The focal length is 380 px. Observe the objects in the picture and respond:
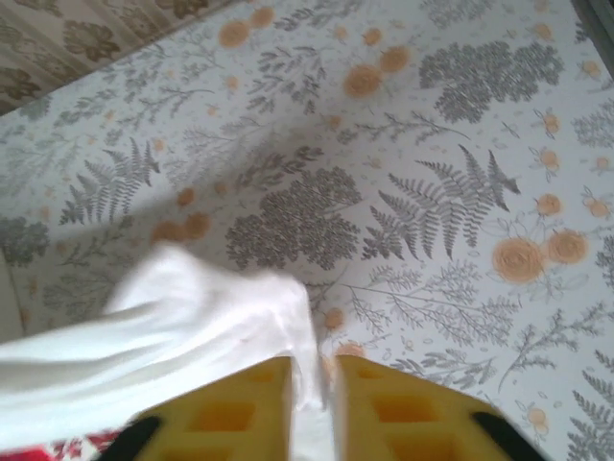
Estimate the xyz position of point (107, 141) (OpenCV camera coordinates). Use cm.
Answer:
(-26.2, -11.5, 48.1)

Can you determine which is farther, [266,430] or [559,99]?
[559,99]

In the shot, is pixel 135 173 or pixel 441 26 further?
pixel 135 173

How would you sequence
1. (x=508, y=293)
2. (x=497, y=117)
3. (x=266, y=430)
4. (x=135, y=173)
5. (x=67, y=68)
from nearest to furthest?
(x=266, y=430), (x=508, y=293), (x=497, y=117), (x=135, y=173), (x=67, y=68)

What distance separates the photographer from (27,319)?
1.515 feet

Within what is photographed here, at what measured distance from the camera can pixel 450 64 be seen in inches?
14.95

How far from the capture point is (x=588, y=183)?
326 mm

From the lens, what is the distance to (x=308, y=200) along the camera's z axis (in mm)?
393

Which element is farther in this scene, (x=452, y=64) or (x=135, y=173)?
(x=135, y=173)

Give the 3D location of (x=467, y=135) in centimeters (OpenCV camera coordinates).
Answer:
(15.3, -9.2, 36.2)

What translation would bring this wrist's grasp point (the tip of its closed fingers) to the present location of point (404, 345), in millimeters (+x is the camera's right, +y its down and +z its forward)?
(85, 70, 249)

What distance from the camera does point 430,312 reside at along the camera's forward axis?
1.121 feet

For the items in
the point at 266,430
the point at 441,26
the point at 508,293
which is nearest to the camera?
the point at 266,430

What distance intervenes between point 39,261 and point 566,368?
23.12 inches

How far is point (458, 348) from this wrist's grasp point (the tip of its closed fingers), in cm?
27.9

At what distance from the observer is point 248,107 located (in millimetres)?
434

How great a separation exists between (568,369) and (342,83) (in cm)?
34.3

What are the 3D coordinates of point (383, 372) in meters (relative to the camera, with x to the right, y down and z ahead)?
(0.016, 0.030, 0.080)

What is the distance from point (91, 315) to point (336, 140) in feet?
1.144

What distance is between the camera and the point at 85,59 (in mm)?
518

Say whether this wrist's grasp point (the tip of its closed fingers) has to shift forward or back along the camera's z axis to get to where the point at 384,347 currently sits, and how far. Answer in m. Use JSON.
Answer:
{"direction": "forward", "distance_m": 0.253}

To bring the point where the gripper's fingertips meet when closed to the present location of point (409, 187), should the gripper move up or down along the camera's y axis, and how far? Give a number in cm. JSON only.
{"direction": "up", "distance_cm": 7.7}

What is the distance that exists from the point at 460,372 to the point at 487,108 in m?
0.249

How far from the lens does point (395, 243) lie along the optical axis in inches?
14.23

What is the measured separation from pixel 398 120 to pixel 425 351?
0.743 feet

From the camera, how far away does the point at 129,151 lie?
469 mm

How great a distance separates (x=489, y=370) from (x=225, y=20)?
19.15 inches
